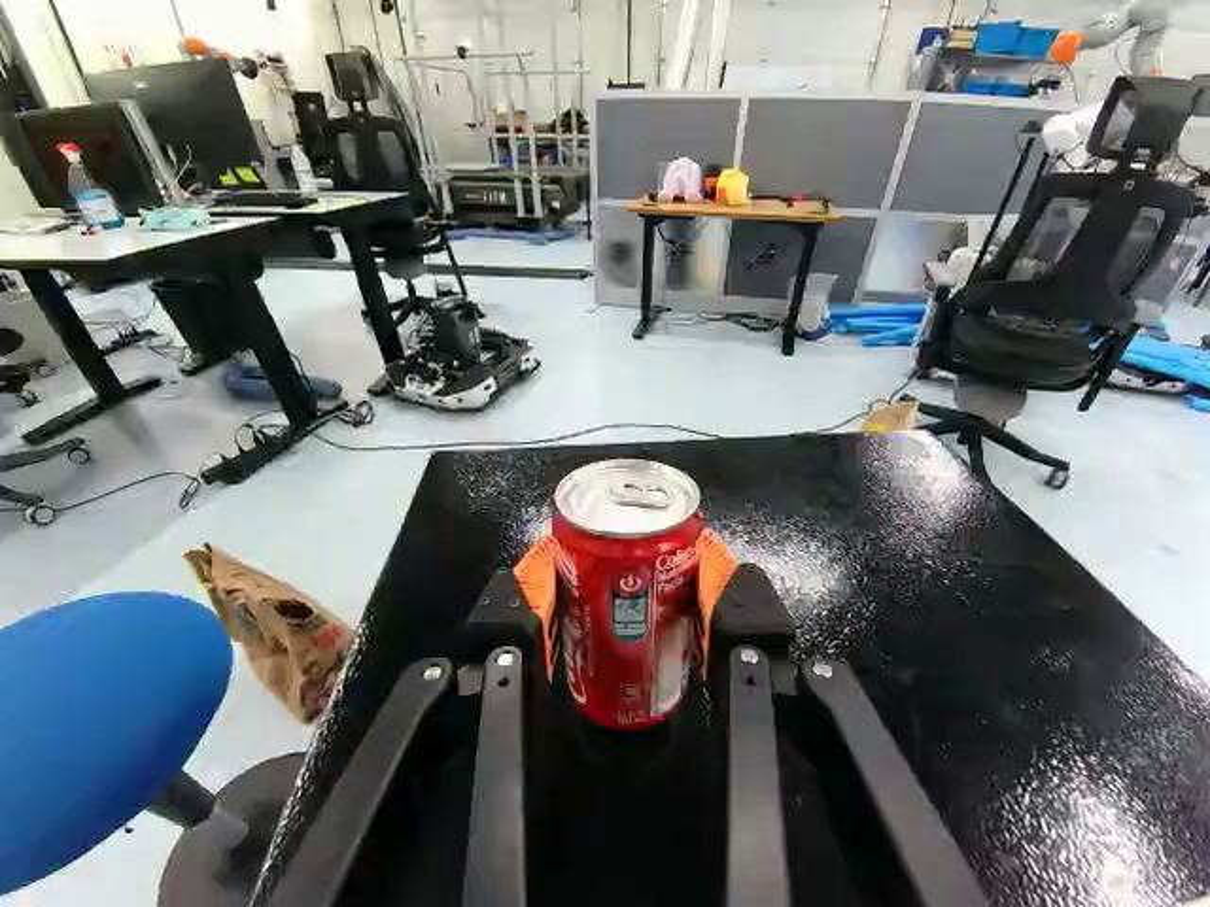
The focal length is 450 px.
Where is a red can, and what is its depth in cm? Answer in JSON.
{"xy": [628, 514], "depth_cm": 16.0}
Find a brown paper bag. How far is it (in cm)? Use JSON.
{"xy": [295, 643], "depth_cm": 85.3}
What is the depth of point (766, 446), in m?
0.41
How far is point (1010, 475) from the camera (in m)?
1.69
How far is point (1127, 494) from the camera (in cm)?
161.1
